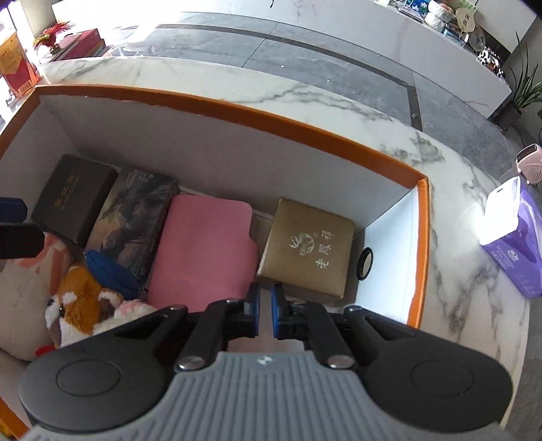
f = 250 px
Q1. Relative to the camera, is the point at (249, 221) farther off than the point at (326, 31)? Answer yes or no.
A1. No

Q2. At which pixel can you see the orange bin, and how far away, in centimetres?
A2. (417, 251), 9.9 centimetres

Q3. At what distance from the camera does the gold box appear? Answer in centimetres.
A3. 16.5

